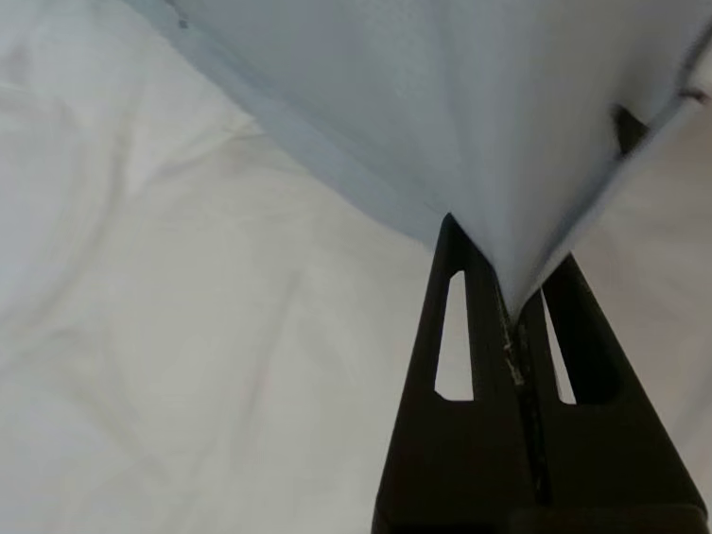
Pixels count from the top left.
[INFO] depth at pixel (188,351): 29.6 cm
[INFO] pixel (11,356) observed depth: 36.3 cm
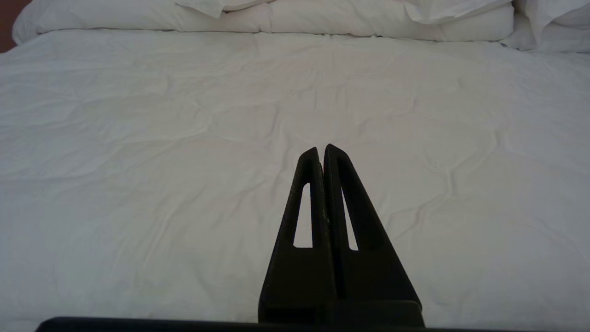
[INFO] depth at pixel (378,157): 54.8 cm
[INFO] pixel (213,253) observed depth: 38.4 cm
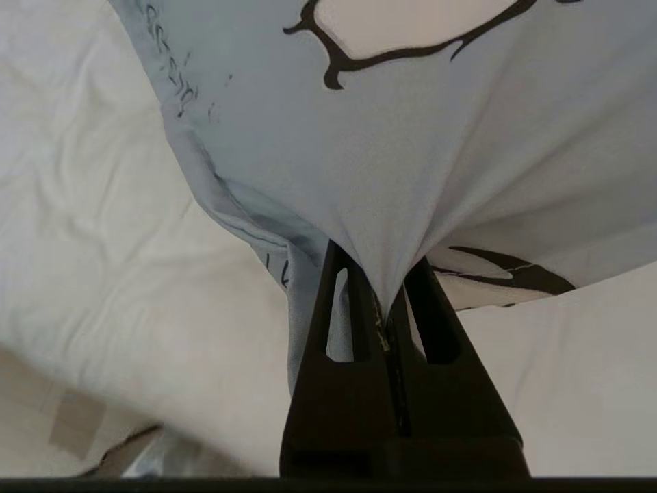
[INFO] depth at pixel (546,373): 38.6 cm
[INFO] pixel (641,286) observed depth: 38.8 cm
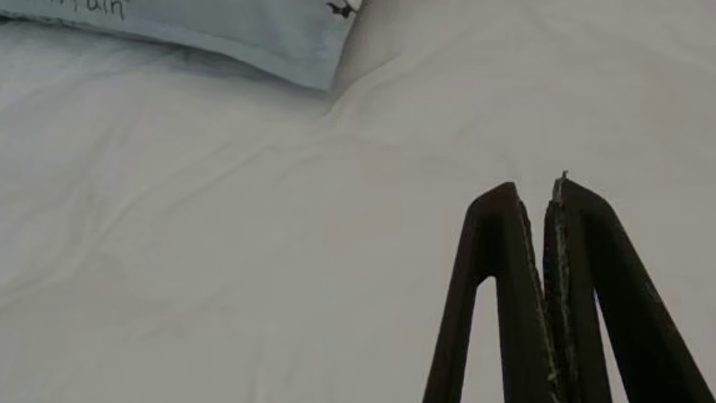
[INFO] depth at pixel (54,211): 58.3 cm
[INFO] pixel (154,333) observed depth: 47.9 cm
